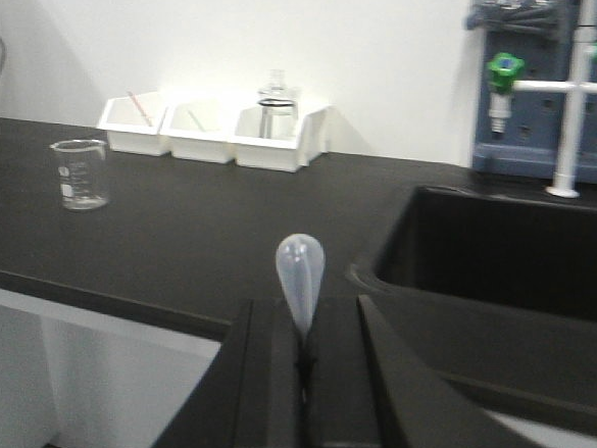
With the sink near (508,261) set to zero depth, the white bins near (208,140) sits at 15 centimetres.
The point at (394,132) is at a depth of 114 centimetres.
In this image, the depth of the point at (50,375) is roughly 125 centimetres.
In this photo, of the point at (453,329) and the point at (574,157), the more distant one is the point at (574,157).
The estimated distance from the point at (584,304) to the sink near (508,261) is 14 centimetres.
The range from the camera to the point at (584,304) is 87 centimetres.
